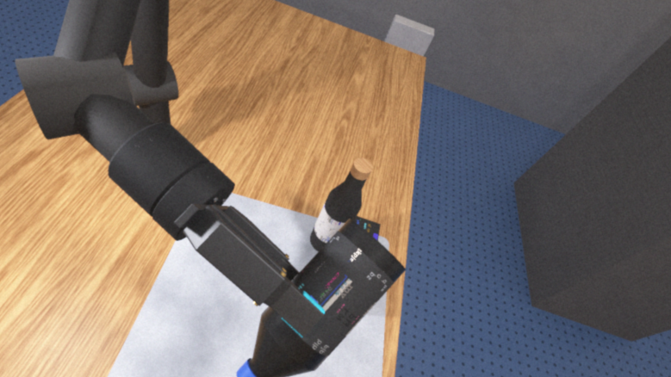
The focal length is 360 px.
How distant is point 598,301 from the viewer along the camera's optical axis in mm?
1747

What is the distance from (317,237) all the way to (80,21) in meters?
0.483

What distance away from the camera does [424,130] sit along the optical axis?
8.430ft

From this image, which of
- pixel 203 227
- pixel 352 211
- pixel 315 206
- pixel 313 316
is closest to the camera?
pixel 203 227

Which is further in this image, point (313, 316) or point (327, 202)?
point (327, 202)

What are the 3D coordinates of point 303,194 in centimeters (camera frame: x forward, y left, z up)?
(77.7, 7.0, -1.4)

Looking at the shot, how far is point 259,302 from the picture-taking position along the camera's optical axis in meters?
0.253

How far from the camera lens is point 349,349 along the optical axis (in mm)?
606

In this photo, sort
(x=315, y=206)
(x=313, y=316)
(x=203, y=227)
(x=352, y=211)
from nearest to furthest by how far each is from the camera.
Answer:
(x=203, y=227), (x=313, y=316), (x=352, y=211), (x=315, y=206)

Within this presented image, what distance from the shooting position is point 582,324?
192.4 centimetres

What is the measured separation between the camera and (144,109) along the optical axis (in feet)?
2.010

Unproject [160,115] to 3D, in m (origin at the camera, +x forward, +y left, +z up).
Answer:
(0.629, 0.311, 0.129)

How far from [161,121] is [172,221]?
43.2 centimetres

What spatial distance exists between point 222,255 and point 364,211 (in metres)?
0.569

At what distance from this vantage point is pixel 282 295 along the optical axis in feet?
0.876

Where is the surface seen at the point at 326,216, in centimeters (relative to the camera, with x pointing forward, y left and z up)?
(62.4, 1.6, -4.8)

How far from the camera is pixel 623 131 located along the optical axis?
68.74 inches

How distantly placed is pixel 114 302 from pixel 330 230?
1.191 feet

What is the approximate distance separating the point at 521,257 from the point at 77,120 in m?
2.246

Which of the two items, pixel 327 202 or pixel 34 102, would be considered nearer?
pixel 34 102

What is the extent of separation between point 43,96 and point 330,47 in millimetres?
1002

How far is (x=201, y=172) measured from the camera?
287mm
